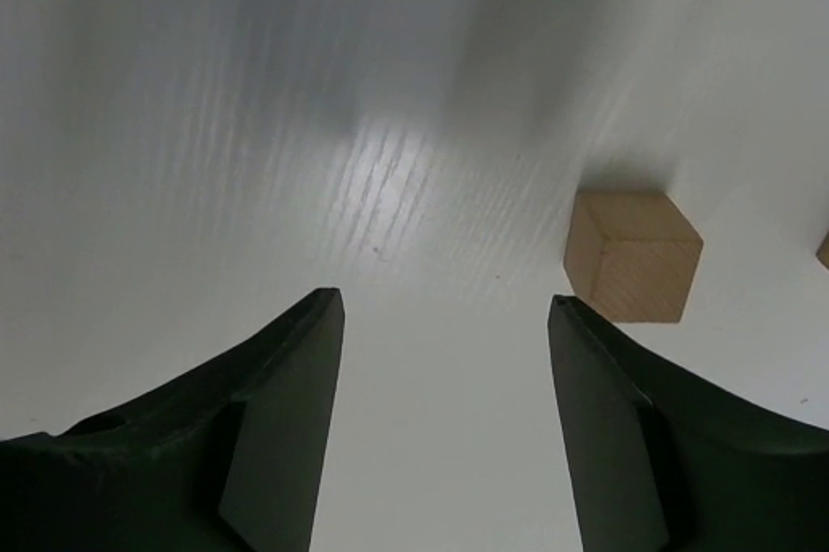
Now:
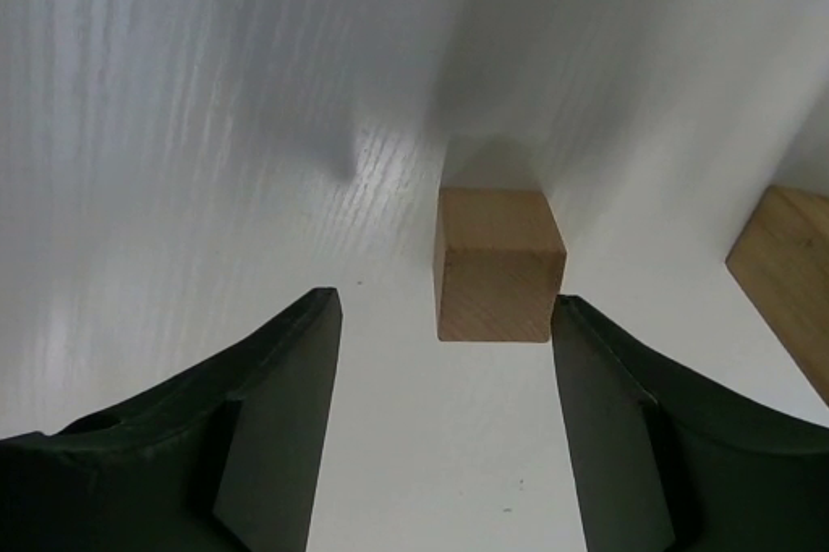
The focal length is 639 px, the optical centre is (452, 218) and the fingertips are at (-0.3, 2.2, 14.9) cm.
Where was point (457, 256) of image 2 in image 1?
[613, 245]
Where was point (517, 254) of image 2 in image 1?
[663, 243]
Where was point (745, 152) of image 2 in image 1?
out of view
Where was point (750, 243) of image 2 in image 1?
out of view
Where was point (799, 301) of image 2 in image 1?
out of view
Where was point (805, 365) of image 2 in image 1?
out of view
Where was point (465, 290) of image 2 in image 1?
[615, 275]
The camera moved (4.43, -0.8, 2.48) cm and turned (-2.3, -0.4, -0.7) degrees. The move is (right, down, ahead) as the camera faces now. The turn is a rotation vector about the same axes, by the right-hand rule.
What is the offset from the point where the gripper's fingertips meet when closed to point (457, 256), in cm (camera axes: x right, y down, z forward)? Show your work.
In image 1: (613, 245)
Lens distortion: small
Without the rotation = (613, 245) rotated by (2.3, 0.4, 0.7) degrees = (617, 221)
Parallax in x = 617 − 457 = 160 px
Pixels from centre = 617 − 452 = 165 px
Depth = (focal length × move right − pixels from centre × move ahead) ÷ parallax = (639 × 4.43 − 165 × 2.48) ÷ 160 = (2830.77 − 409.2) ÷ 160 = 2421.57 ÷ 160 = 15.1 cm
Right of the camera = (x − centre x) × depth ÷ focal length = (457 − 452) × 15.1 ÷ 639 = 0.1 cm
Down from the camera = (y − centre y) × depth ÷ focal length = (256 − 218) × 15.1 ÷ 639 = 0.9 cm
Offset = (right, down, depth) − fingertips = (0.1, 0.9, 15.1) − (-0.3, 2.2, 14.9) = (0.4, -1.3, 0.2) cm
Between the fingers? maybe
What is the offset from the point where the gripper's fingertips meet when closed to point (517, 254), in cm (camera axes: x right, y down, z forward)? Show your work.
In image 1: (663, 243)
Lens distortion: small
Without the rotation = (663, 243) rotated by (2.3, 0.4, 0.7) degrees = (668, 220)
Parallax in x = 668 − 517 = 151 px
Pixels from centre = 668 − 452 = 216 px
Depth = (focal length × move right − pixels from centre × move ahead) ÷ parallax = (639 × 4.43 − 216 × 2.48) ÷ 151 = (2830.77 − 535.68) ÷ 151 = 2295.09 ÷ 151 = 15.2 cm
Right of the camera = (x − centre x) × depth ÷ focal length = (517 − 452) × 15.2 ÷ 639 = 1.5 cm
Down from the camera = (y − centre y) × depth ÷ focal length = (254 − 218) × 15.2 ÷ 639 = 0.9 cm
Offset = (right, down, depth) − fingertips = (1.5, 0.9, 15.2) − (-0.3, 2.2, 14.9) = (1.8, -1.3, 0.3) cm
Between the fingers? maybe
